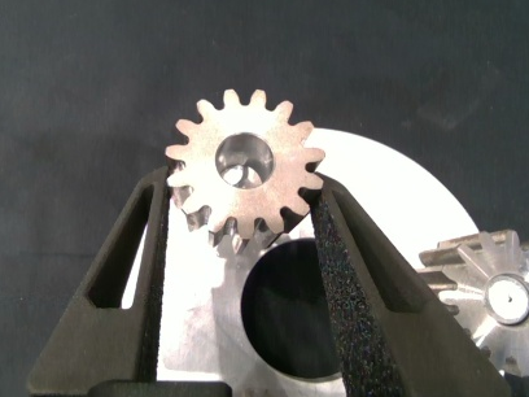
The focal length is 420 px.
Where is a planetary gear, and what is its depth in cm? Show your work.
Pixel: (223, 160)
Endpoints: (174, 197), (303, 145)
Size in the image = sqrt((303 - 174)^2 + (197 - 145)^2) = 139 px
Physical size: about 3.5 cm
Depth = focal length * physical size / size in the image = 420 * 3.5 / 139 = 10.6 cm
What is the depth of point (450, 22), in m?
0.18
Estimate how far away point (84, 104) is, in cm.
17.9
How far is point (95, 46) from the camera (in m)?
0.18
